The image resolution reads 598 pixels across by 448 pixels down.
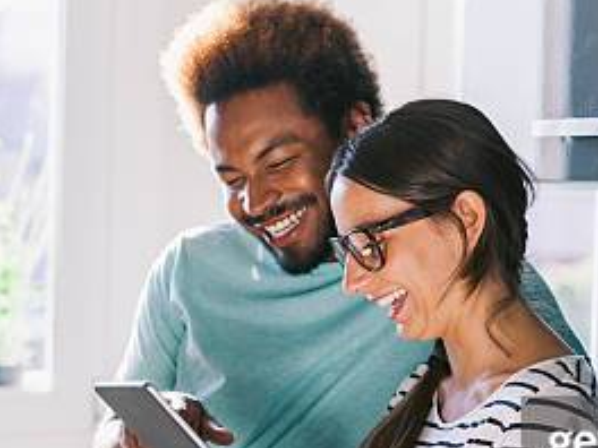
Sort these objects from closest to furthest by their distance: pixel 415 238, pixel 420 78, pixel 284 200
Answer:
pixel 415 238 → pixel 284 200 → pixel 420 78

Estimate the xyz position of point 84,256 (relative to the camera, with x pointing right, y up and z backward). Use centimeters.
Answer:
(-42, -6, -334)

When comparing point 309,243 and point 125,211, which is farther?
point 125,211

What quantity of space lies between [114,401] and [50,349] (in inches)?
62.0

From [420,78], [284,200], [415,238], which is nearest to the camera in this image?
[415,238]

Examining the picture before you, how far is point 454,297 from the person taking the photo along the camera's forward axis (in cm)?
163

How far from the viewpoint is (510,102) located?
7.67ft

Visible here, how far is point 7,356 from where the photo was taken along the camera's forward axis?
11.0ft

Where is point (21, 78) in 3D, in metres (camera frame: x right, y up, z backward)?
(-0.54, 0.28, -3.37)

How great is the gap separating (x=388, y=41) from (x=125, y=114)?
0.53 m

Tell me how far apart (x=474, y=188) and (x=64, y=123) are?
1.83m

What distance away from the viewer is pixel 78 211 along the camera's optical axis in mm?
3332

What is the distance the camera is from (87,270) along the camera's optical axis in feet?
11.0

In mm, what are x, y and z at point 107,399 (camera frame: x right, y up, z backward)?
(-201, -185, -1792)

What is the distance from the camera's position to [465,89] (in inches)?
96.0

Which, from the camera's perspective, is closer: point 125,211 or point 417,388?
point 417,388

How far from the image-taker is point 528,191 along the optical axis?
5.93ft

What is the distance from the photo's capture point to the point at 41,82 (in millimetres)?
3377

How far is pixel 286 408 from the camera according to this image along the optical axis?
1.99m

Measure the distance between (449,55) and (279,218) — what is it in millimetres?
1438

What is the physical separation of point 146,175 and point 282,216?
148cm

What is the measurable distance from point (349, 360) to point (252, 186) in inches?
9.1

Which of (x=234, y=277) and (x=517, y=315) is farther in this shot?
(x=234, y=277)
